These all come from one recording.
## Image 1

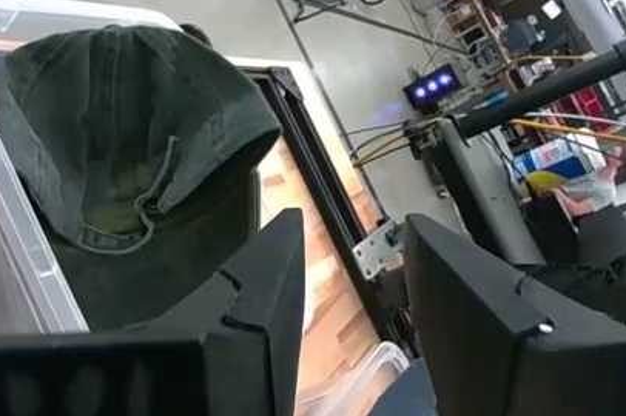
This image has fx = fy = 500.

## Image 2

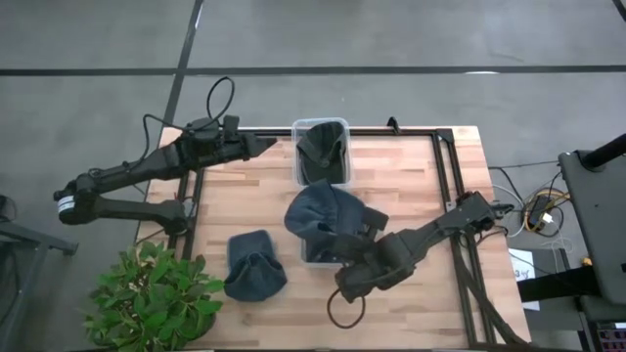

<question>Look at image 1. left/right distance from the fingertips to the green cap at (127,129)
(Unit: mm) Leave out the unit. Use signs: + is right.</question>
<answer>-141</answer>
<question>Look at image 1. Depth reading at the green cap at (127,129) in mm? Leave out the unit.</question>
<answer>344</answer>
